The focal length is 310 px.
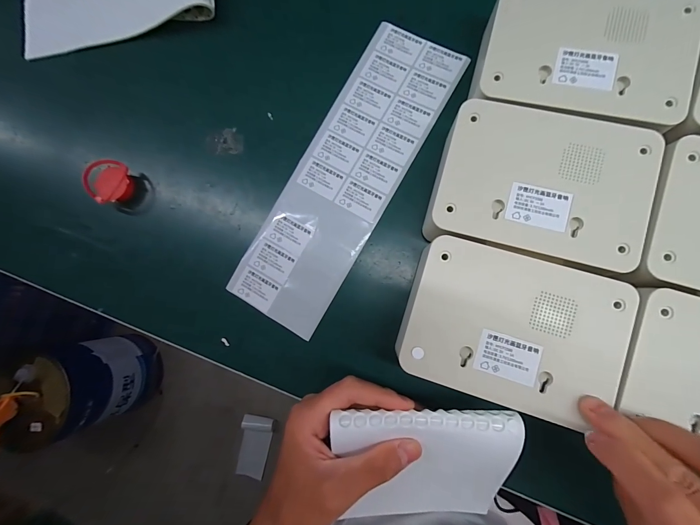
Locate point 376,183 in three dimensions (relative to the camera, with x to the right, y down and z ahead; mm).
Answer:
(25, -74, 289)

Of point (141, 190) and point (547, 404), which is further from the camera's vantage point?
point (141, 190)

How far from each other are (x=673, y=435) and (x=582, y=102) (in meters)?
0.216

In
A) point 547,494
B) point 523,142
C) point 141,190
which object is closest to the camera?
point 523,142

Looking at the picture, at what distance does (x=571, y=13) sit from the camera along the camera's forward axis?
227mm

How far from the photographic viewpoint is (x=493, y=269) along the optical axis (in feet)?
0.718

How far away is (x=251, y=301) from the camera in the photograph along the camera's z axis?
0.290 metres

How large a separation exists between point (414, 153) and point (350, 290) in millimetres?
141

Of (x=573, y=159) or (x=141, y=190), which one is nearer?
(x=573, y=159)

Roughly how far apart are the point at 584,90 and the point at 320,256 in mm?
239

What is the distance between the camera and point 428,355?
0.217 m

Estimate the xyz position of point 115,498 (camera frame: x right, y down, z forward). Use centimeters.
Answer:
(-69.1, 69.5, 90.7)

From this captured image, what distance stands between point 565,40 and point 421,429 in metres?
0.295

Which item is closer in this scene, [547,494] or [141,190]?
[547,494]

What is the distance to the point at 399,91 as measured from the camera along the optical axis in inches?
11.59

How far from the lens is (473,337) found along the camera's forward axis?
217 mm

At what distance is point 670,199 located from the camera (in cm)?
20.8

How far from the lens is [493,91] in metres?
0.231

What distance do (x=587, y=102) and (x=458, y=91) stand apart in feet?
0.346

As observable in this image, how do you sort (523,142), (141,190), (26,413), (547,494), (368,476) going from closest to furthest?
(368,476) < (523,142) < (547,494) < (141,190) < (26,413)

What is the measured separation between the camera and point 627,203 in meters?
0.211

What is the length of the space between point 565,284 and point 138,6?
1.790 ft

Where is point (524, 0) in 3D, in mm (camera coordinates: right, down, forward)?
(133, -199, 234)
